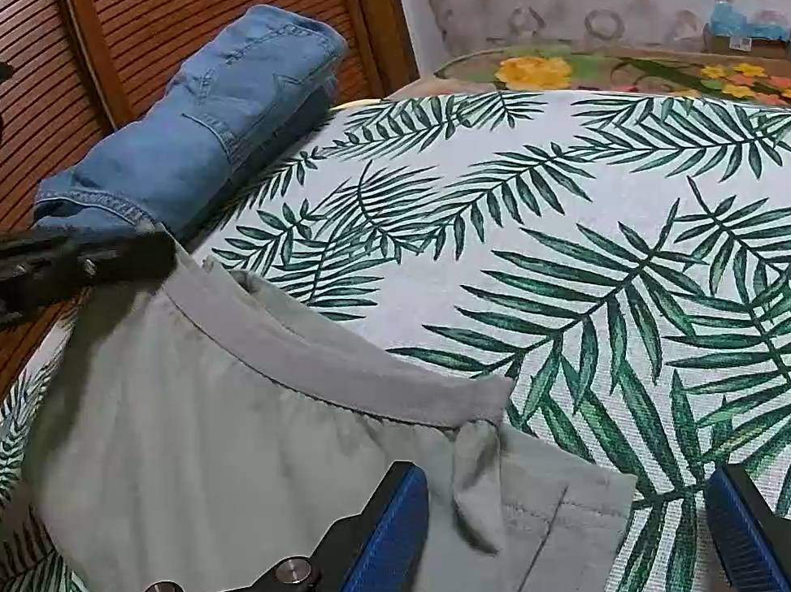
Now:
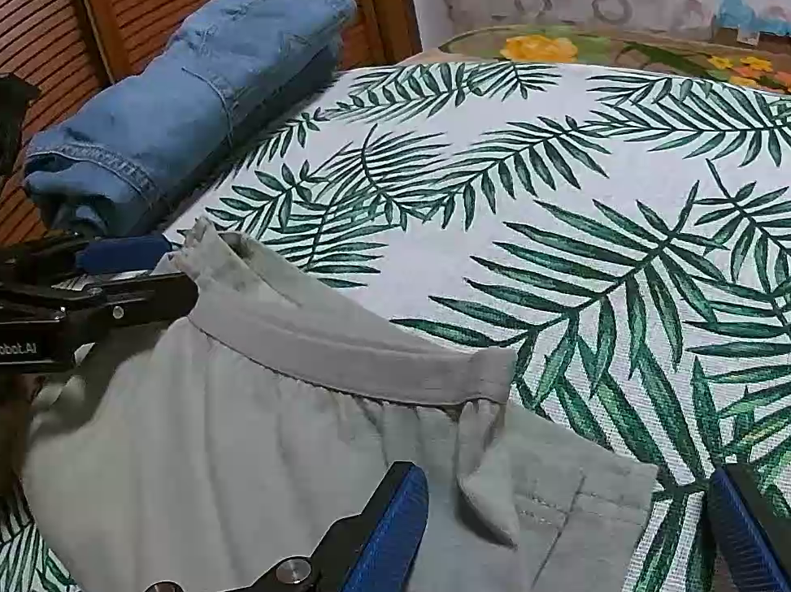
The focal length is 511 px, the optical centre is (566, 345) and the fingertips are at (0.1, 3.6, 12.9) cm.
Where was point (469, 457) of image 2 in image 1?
[464, 473]
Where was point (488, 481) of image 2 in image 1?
[480, 495]
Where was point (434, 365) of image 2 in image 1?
[431, 388]
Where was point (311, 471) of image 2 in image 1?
[312, 484]
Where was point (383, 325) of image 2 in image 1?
[380, 353]
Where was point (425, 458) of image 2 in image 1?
[425, 465]
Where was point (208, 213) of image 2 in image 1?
[215, 253]
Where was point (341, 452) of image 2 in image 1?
[341, 465]
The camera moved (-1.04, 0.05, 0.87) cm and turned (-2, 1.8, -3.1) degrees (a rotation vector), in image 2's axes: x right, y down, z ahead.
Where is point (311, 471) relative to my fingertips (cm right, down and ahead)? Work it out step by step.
In image 1: (312, 484)
Lens distortion: too large to triangulate
Estimated depth ≈ 12.2 cm
Right of the camera ≈ -6.8 cm
Down from the camera ≈ 3.4 cm
Offset = (right, down, depth) − fingertips = (-6.8, 3.4, 12.2) − (0.1, 3.6, 12.9) = (-6.9, -0.2, -0.7) cm
Between the fingers? no
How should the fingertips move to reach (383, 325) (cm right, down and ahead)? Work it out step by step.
In image 1: (380, 353)
Lens distortion: small
Corrected for the turn = (380, 353) rotated by (2, -1.8, 3.1) degrees = (362, 325)
Shift in x = 362 − 383 = -21 px
Pixels from centre = 362 − 566 = -204 px
Depth = (focal length × move right − pixels from centre × move ahead) / shift = (511 × (-1.04) − (-204) × 0.87) / (-21) = (-531.44 − (-177.48)) / (-21) = -353.96 / (-21) = 16.9 cm
Right of the camera ≈ -6.4 cm
Down from the camera ≈ -0.7 cm
Offset = (right, down, depth) − fingertips = (-6.4, -0.7, 16.9) − (0.1, 3.6, 12.9) = (-6.5, -4.3, 4.0) cm
Between the fingers? no
